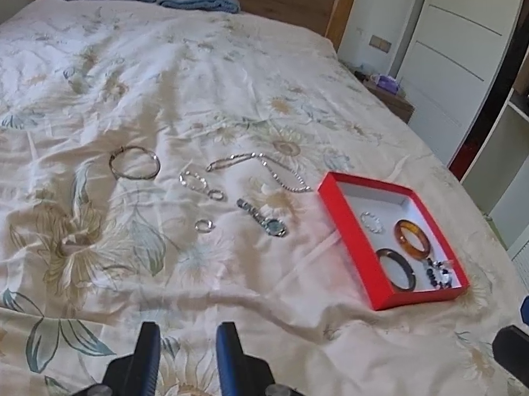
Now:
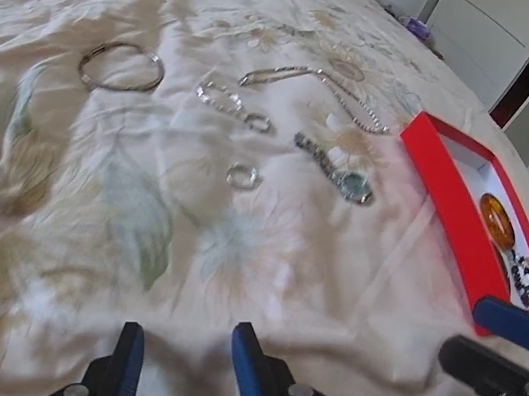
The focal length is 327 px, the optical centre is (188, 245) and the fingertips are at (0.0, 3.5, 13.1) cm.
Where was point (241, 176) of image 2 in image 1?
[203, 225]
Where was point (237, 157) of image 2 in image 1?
[201, 215]
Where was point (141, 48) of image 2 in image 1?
[145, 149]
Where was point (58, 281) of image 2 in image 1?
[111, 271]
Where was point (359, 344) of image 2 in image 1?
[263, 300]
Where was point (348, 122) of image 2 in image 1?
[276, 188]
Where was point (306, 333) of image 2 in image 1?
[229, 292]
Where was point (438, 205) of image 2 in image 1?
[342, 233]
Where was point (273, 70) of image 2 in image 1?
[229, 158]
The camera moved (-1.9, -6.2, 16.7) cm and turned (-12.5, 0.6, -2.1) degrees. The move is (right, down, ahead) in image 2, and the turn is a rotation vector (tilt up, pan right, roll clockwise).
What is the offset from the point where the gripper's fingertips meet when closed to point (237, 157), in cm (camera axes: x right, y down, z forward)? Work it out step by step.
Same point in image 1: (201, 215)
Lens distortion: too large to triangulate
Depth ≈ 21.1 cm
Right of the camera ≈ 3.3 cm
Down from the camera ≈ -5.9 cm
From the fingertips = (right, down, depth) - fingertips = (3.3, -5.9, 21.1) - (0.0, 3.5, 13.1) = (3.3, -9.4, 8.0) cm
Between the fingers? no
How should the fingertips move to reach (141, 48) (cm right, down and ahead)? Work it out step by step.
Same point in image 1: (145, 149)
Lens distortion: too large to triangulate
Depth ≈ 25.5 cm
Right of the camera ≈ -4.3 cm
Down from the camera ≈ -18.0 cm
From the fingertips = (right, down, depth) - fingertips = (-4.3, -18.0, 25.5) - (0.0, 3.5, 13.1) = (-4.3, -21.5, 12.4) cm
Between the fingers? no
